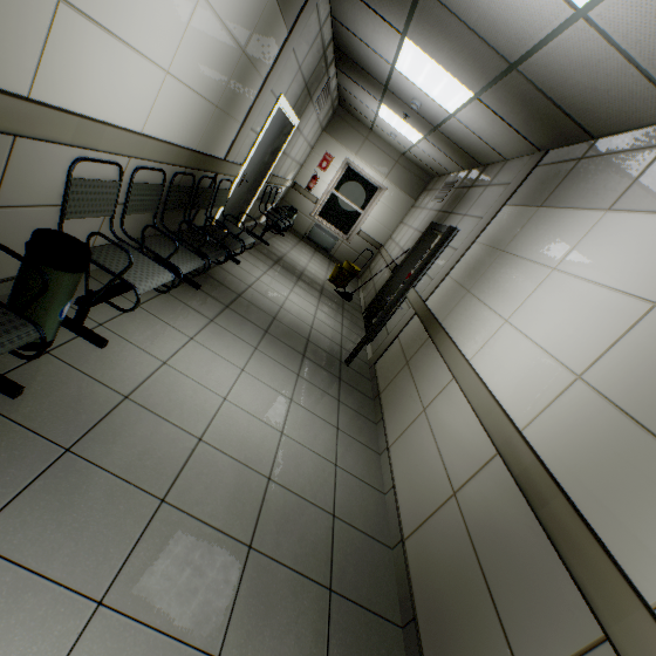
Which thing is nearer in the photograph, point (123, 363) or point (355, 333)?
point (123, 363)

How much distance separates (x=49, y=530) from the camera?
56.5 inches

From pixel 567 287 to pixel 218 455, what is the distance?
8.33 feet

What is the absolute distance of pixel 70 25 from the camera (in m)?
1.72

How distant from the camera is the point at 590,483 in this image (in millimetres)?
1628

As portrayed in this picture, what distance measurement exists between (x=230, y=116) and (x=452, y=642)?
454 cm

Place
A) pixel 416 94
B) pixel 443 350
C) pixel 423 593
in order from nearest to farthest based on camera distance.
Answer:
pixel 423 593
pixel 443 350
pixel 416 94

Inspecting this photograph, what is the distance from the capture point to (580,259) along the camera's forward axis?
2.62 meters

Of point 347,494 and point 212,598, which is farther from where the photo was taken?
point 347,494

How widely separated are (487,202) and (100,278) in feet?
15.1

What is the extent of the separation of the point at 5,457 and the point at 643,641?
2.42 meters

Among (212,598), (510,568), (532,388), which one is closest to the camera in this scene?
(212,598)

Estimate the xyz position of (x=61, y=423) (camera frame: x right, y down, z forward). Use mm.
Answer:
(-1318, 475, 1832)

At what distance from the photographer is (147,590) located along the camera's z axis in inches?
57.4

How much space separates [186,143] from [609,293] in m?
3.44

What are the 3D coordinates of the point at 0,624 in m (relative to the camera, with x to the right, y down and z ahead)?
(-1.04, 0.94, 1.15)

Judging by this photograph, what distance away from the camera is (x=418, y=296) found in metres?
5.06

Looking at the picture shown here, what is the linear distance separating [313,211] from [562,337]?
29.3 ft

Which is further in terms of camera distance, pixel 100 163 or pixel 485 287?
pixel 485 287

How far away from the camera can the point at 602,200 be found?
2.80m

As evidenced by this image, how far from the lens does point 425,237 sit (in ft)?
23.0

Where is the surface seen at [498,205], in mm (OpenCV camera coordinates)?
(2031, -1451, 4532)

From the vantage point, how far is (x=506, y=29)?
2918 mm
